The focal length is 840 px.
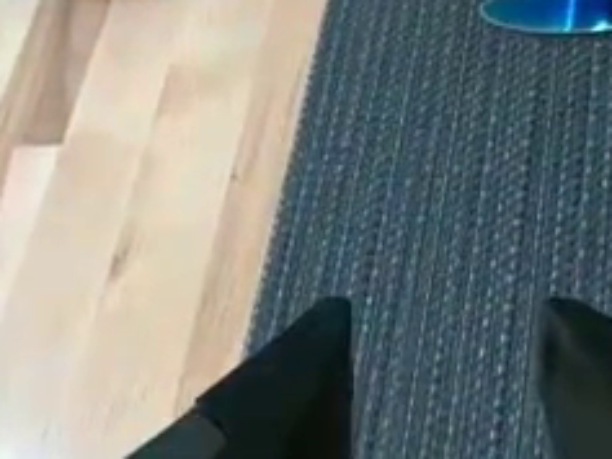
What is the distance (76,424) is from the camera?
1.083ft

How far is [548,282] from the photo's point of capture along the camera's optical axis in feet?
0.919

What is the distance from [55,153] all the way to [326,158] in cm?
13.6

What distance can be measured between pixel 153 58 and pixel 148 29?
0.018 meters

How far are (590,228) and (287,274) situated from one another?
0.369 ft

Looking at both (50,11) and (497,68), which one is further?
(50,11)

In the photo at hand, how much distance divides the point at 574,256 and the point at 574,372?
0.200 meters

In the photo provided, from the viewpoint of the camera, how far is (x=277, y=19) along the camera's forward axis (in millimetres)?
375

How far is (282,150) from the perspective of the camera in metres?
0.345

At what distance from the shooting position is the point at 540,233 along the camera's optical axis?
28.8 centimetres

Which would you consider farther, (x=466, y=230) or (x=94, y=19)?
(x=94, y=19)

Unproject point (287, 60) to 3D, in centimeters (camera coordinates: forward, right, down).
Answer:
(36.3, -0.7, -7.4)

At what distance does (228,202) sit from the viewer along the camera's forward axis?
34.5 centimetres

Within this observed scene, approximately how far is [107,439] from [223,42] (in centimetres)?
17.8

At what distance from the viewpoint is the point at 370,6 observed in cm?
35.8

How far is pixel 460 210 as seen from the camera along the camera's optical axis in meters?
0.304

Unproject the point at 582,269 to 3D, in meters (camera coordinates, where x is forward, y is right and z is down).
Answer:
(0.277, 0.094, 0.013)

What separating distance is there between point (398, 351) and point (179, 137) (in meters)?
0.142

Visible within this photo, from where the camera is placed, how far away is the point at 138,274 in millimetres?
347

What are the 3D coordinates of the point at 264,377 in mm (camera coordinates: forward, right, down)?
(81, -4, 14)

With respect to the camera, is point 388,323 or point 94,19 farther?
point 94,19
